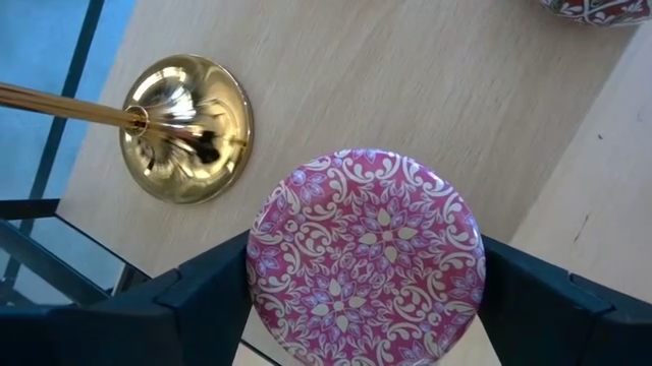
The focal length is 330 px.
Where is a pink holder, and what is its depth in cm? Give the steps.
Position in the image: (365, 250)
Endpoints: (248, 256), (484, 258)
Apparent span = √((484 - 248)² + (258 - 256)²) = 236 px
Physical span ≈ 5.9 cm
Distance = focal length · physical span / apparent span = 330 · 5.9 / 236 = 8.3 cm
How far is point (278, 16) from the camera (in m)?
0.138
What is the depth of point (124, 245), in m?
0.158
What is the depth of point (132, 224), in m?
0.156
